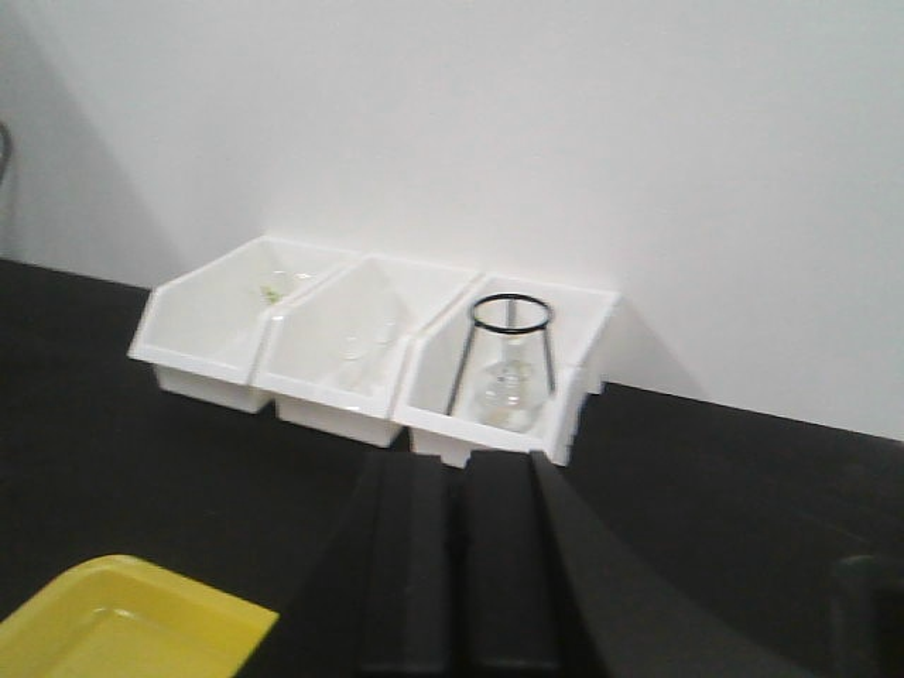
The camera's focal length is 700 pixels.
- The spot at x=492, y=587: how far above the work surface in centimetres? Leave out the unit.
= 36.2
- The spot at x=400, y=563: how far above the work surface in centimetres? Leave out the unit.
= 36.4
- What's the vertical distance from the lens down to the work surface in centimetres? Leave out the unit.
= 43.0
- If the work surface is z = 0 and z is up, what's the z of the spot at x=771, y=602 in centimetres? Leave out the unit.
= 0.0
